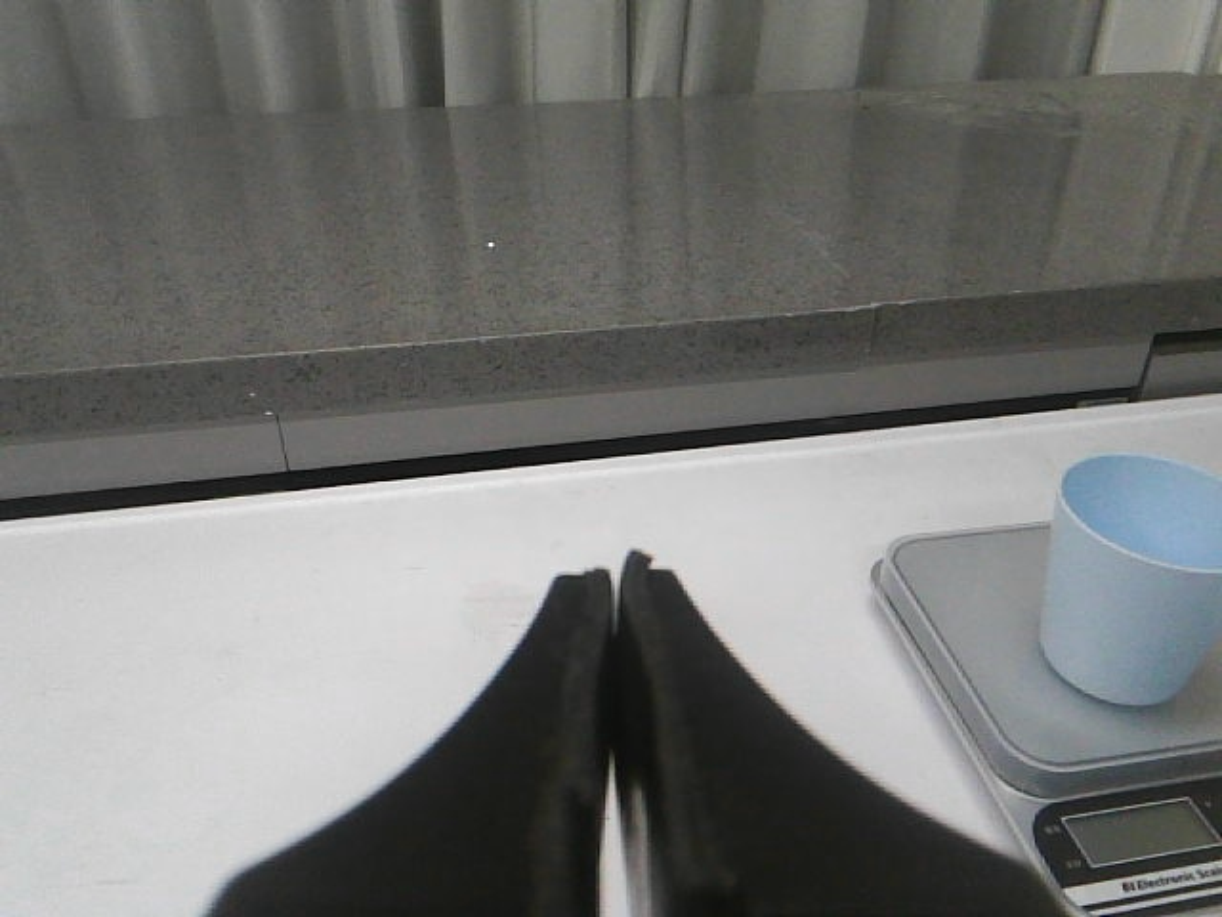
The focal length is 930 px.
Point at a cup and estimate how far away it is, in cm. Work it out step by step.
Position in the image: (1131, 602)
Edge pixels: (1125, 706), (1143, 454)
Apparent size = √((1143 - 1125)² + (706 - 454)²) = 253 px
Real size ≈ 10.5 cm
Depth = focal length · real size / apparent size = 930 · 10.5 / 253 = 38.6 cm
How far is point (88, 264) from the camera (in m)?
0.67
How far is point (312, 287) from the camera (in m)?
0.63
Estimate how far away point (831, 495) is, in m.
0.58
